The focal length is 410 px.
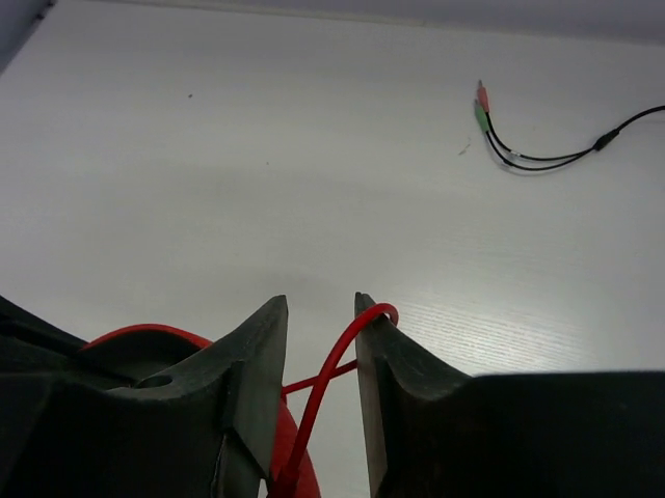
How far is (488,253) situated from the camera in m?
0.39

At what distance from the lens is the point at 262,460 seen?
3.90 inches

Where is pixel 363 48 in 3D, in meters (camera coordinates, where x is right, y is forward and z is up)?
(0.036, 0.520, 0.260)

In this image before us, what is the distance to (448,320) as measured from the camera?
36.5 cm

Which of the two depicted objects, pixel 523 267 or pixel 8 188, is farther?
pixel 8 188

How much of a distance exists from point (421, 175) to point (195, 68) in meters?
0.33

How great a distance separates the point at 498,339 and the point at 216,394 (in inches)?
13.07

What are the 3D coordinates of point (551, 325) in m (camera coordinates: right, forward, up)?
(0.188, 0.353, -0.063)

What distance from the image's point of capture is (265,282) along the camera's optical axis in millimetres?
397

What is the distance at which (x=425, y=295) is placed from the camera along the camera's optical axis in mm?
376

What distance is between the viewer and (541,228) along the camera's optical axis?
39.2cm

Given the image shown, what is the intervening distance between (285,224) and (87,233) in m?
0.22

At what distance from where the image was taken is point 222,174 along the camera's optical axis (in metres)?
0.46

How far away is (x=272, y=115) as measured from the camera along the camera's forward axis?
0.49 metres

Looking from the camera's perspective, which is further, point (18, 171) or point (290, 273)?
point (18, 171)

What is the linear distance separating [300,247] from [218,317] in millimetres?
103

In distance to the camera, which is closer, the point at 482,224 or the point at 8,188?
the point at 482,224

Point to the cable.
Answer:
(321, 385)
